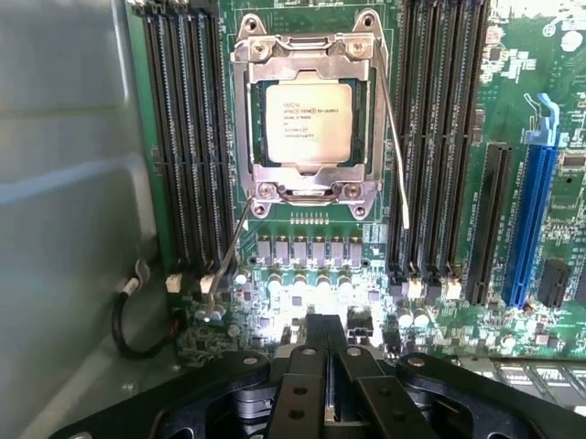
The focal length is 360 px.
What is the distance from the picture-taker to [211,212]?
204 mm

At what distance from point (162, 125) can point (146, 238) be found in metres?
0.07

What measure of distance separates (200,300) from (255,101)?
0.412ft

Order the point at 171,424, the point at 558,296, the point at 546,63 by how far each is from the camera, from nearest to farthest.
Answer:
the point at 171,424
the point at 546,63
the point at 558,296

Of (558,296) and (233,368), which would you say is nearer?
(233,368)

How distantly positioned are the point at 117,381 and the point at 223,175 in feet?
0.39

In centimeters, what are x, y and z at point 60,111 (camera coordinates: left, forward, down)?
(9.0, 13.9, -4.4)

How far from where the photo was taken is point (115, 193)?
181 millimetres

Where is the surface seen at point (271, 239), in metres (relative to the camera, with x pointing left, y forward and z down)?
(0.012, 0.209, 0.009)

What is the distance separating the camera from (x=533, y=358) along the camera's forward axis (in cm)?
22.0

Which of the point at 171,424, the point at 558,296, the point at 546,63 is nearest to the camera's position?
the point at 171,424

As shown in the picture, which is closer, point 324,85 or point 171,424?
point 171,424

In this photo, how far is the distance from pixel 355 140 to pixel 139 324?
155 millimetres

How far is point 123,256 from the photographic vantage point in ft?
0.62

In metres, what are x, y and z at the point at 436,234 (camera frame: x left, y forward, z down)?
(-0.078, 0.195, 0.006)

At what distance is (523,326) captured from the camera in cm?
21.3

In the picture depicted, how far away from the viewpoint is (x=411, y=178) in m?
0.19

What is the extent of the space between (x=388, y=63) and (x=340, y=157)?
0.05 meters

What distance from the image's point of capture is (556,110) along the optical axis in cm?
15.9

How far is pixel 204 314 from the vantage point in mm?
220

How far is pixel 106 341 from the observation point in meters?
0.18

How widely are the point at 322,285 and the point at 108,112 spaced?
0.468 ft
